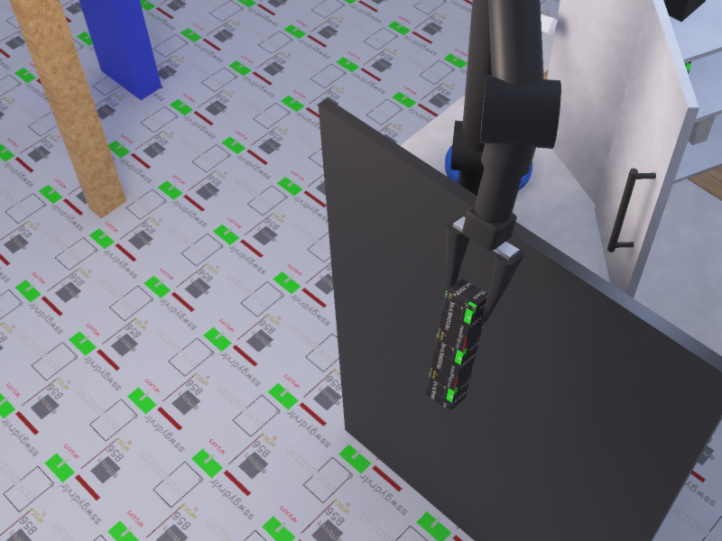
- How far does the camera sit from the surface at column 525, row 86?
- 1.0m
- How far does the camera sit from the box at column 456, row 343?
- 1.3m
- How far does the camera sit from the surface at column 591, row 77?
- 1.5m
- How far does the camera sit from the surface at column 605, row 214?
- 1.5m
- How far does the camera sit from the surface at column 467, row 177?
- 1.5m
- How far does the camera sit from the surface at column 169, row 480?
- 2.3m
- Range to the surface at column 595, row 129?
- 1.5m
